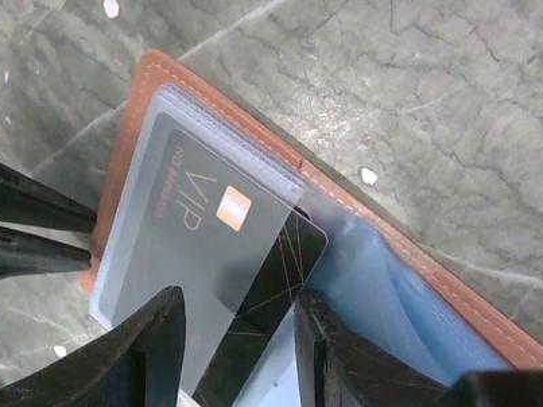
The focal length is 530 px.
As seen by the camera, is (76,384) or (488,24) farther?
(488,24)

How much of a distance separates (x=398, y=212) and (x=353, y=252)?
16mm

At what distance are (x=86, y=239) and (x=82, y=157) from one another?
3.2cm

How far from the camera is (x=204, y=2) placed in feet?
0.484

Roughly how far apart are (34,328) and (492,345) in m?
0.211

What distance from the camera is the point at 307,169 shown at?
5.62 inches

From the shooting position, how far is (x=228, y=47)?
147 millimetres

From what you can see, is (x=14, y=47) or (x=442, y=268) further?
(x=14, y=47)

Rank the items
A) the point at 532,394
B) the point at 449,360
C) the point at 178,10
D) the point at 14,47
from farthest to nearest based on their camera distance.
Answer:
the point at 14,47
the point at 178,10
the point at 449,360
the point at 532,394

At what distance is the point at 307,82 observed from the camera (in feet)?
0.448

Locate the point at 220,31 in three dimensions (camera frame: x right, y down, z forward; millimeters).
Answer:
(-14, -47, 147)

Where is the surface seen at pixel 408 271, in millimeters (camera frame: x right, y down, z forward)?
(35, 17, 134)

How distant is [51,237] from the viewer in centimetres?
21.7

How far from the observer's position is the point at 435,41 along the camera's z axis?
0.117 metres

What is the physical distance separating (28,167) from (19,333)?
9.7 cm

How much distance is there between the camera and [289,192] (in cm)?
14.2

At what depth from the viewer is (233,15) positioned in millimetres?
143

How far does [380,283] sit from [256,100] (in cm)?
5.9

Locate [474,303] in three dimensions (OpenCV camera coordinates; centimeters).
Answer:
(4.9, 2.4, 12.7)

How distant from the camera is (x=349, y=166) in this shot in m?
0.136

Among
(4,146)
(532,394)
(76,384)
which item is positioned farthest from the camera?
(4,146)

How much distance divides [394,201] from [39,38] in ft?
0.459

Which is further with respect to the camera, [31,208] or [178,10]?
[31,208]
